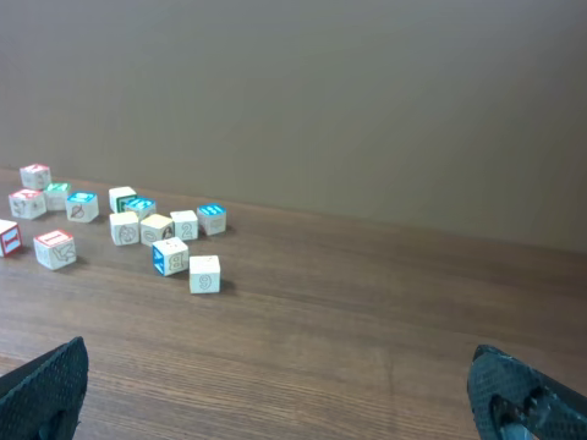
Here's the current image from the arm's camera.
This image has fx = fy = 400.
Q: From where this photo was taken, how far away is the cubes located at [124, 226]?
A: 473 mm.
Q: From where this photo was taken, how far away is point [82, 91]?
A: 595 mm.
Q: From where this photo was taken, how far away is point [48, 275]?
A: 408 mm.
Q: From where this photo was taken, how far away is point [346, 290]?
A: 452 mm.
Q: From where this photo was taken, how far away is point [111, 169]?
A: 645 mm.
